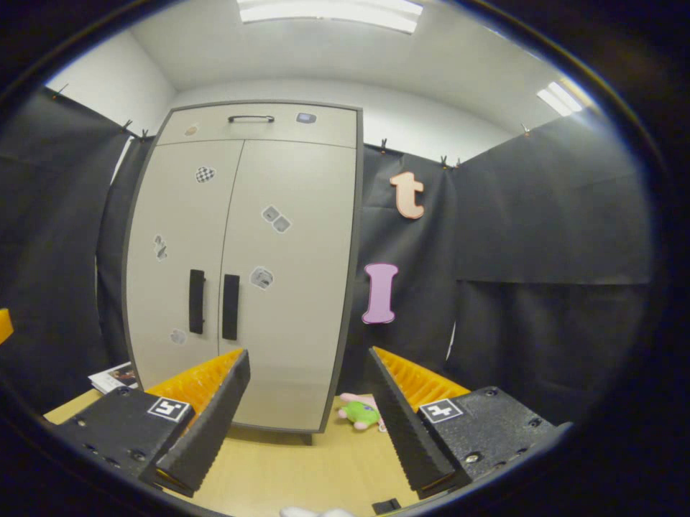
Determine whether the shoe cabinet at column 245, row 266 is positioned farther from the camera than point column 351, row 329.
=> No
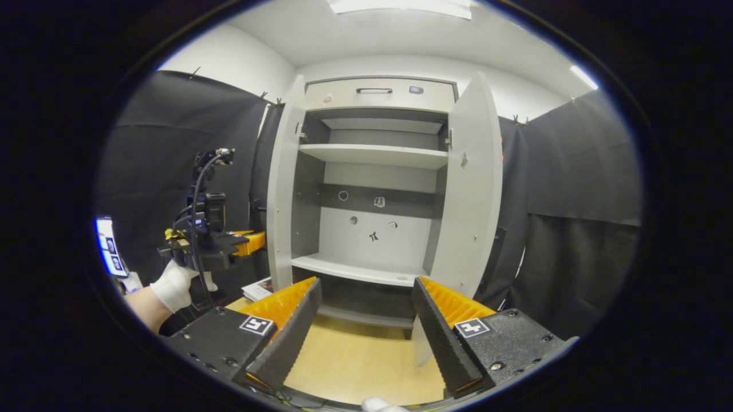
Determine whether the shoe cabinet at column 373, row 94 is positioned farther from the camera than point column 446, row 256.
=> Yes
